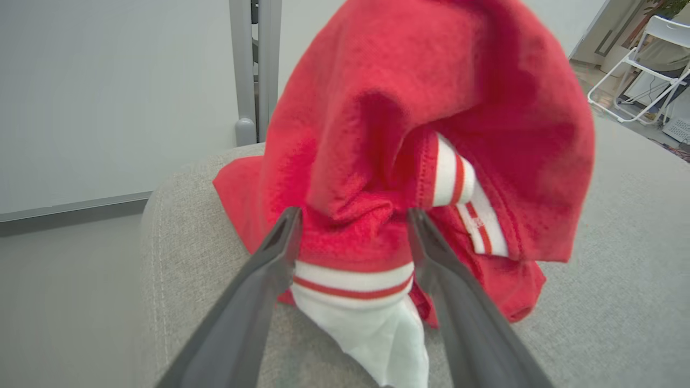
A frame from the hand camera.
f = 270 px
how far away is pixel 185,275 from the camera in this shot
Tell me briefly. Roughly 18.7 cm.
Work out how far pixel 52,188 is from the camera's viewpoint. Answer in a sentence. I'd say 45.6 cm.
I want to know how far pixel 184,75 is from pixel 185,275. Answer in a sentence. It comes to 38.9 cm.
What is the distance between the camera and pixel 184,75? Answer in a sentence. It's 43.4 cm away.
